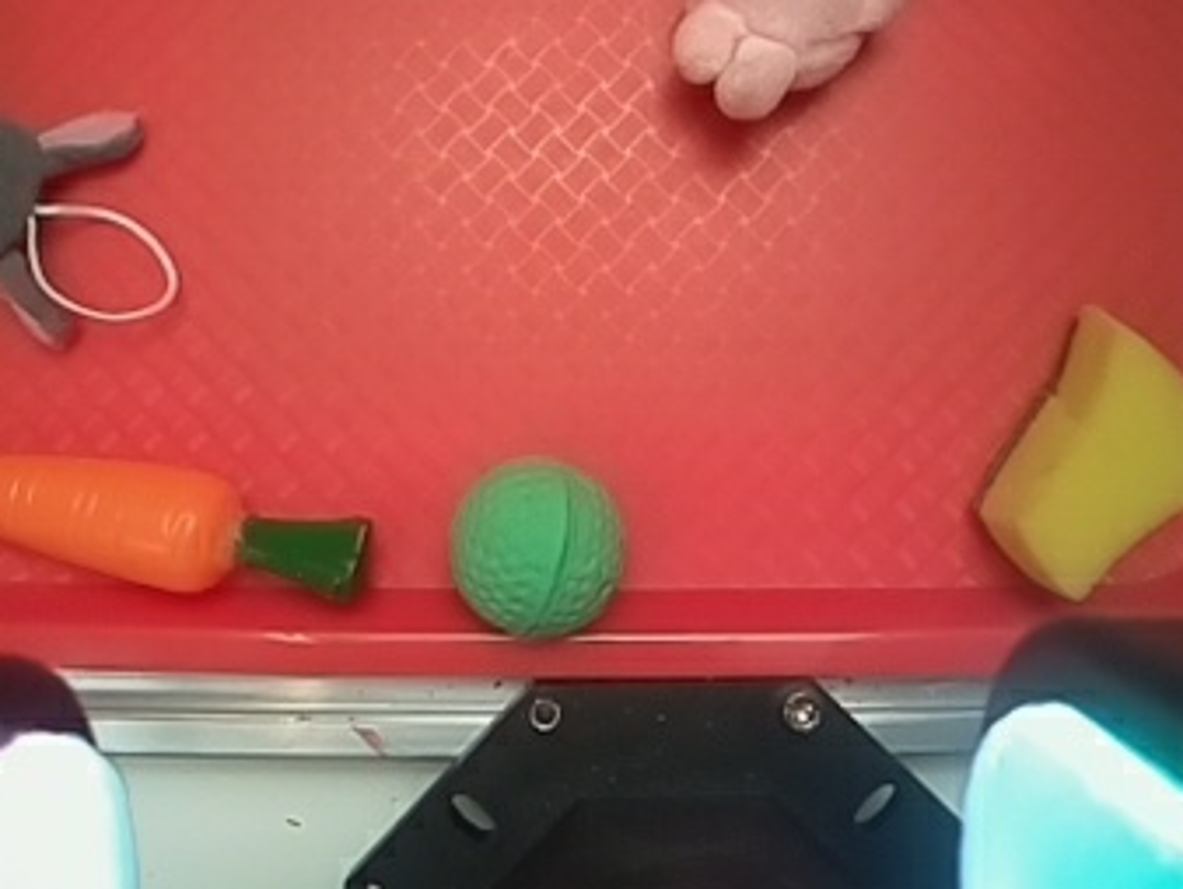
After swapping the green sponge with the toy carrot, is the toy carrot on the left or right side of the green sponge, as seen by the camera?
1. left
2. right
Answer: 2.
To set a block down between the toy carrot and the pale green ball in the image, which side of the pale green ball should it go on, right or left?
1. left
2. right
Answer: 1.
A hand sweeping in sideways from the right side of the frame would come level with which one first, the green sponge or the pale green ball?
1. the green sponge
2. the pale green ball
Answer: 1.
